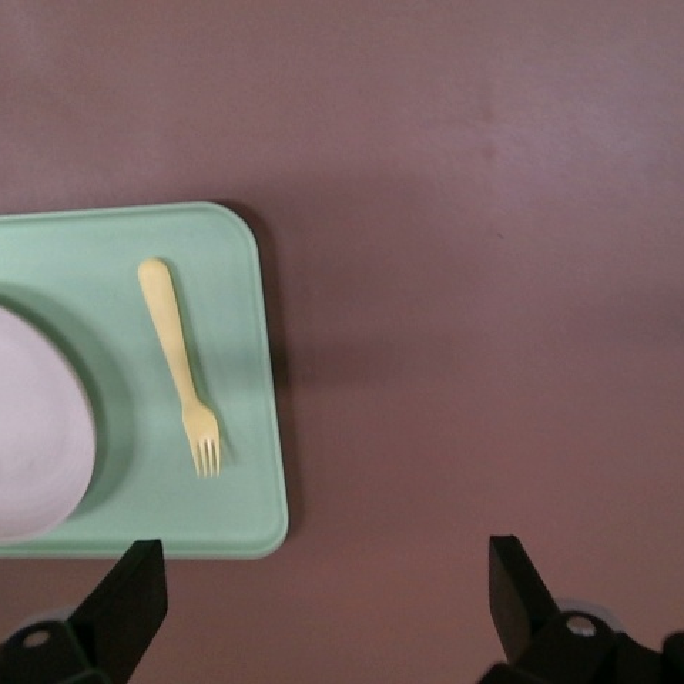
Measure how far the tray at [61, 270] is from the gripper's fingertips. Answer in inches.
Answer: 12.4
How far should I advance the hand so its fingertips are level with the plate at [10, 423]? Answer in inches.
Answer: 10.0
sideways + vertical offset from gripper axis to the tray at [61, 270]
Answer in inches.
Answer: left by 7.7 / up by 3.4
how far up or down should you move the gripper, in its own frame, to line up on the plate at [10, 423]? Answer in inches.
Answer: down by 1.2
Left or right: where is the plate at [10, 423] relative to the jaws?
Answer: left
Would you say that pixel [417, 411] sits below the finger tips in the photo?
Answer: no
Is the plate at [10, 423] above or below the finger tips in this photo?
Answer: above
